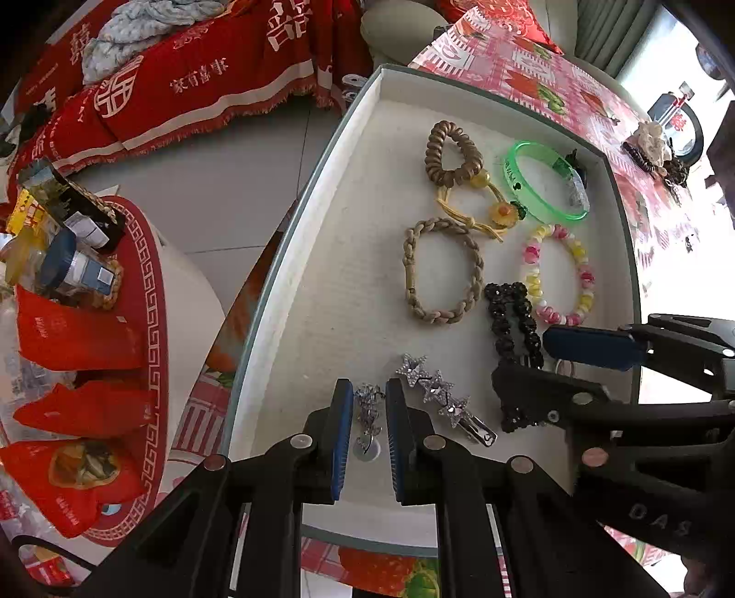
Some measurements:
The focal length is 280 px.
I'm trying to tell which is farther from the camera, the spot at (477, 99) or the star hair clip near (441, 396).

the spot at (477, 99)

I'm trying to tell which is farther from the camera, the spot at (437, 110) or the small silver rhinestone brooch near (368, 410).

the spot at (437, 110)

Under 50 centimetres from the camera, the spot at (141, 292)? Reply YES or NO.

YES

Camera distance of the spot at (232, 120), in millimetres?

around 826 millimetres

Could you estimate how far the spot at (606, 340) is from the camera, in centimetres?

around 10 centimetres

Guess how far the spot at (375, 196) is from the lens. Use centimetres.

around 16 centimetres

